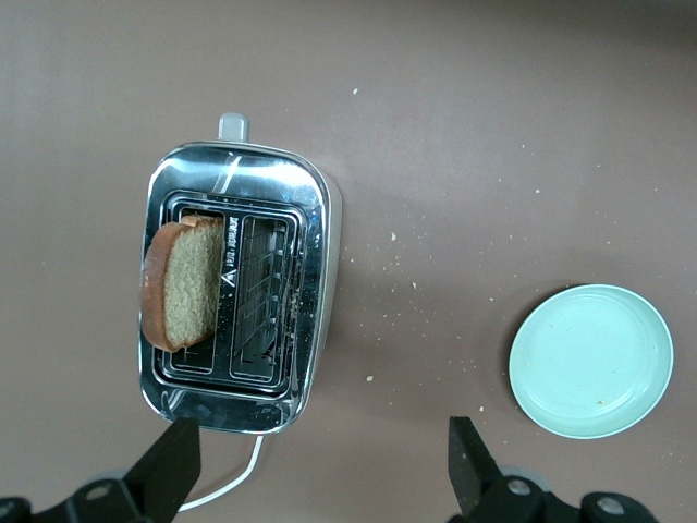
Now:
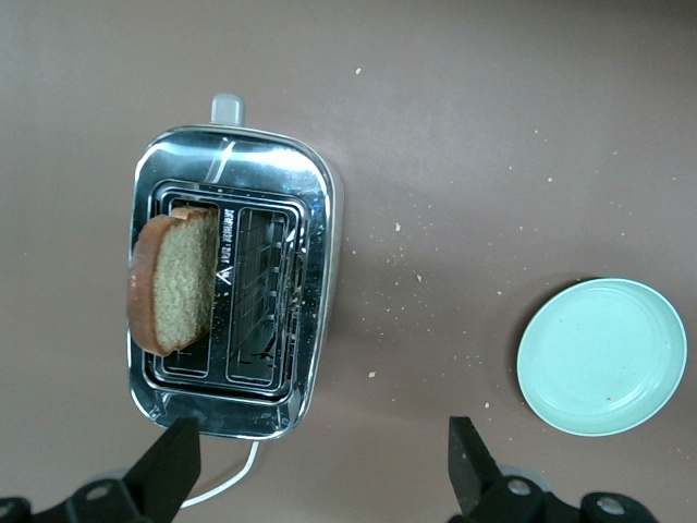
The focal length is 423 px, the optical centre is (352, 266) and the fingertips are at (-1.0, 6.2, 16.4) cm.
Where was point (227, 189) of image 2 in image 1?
[232, 198]
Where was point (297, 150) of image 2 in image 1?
[296, 164]
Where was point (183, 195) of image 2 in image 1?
[192, 204]
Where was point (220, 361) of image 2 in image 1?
[224, 358]
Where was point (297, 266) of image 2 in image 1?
[296, 269]
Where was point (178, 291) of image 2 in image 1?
[186, 292]
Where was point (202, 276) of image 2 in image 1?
[208, 279]
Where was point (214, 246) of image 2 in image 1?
[219, 252]
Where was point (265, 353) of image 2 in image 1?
[266, 354]
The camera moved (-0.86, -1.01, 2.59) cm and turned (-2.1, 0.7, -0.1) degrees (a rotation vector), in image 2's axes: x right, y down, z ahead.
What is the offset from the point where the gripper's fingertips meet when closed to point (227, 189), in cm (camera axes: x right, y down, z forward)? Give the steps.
In image 1: (232, 198)
Lens distortion: small
Corrected for the turn = (232, 198) rotated by (2.1, -0.7, 0.1) degrees = (226, 182)
Shift in y = 182 - 189 = -7 px, too small to triangulate
Depth ≈ 30.4 cm
Right of the camera = (x - centre x) * depth / focal length = (227 - 352) * 30.4 / 423 = -9.0 cm
Down from the camera = (y - centre y) * depth / focal length = (189 - 266) * 30.4 / 423 = -5.5 cm
From the fingertips = (right, down, depth) - fingertips = (-9.0, -5.5, 30.4) - (-1.0, 6.2, 16.4) = (-8.0, -11.7, 14.0) cm
Would the fingertips close on that exact spot? no
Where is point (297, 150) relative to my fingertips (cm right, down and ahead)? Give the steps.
In image 1: (296, 164)
Lens distortion: small
Corrected for the turn = (296, 164) rotated by (2.1, -0.7, 0.1) degrees = (290, 147)
Shift in x = 290 - 297 = -7 px, too small to triangulate
Depth ≈ 30.0 cm
Right of the camera = (x - centre x) * depth / focal length = (297 - 352) * 30.0 / 423 = -3.9 cm
Down from the camera = (y - centre y) * depth / focal length = (150 - 266) * 30.0 / 423 = -8.2 cm
From the fingertips = (right, down, depth) - fingertips = (-3.9, -8.2, 30.0) - (-1.0, 6.2, 16.4) = (-2.9, -14.4, 13.6) cm
Would the fingertips close on that exact spot? no
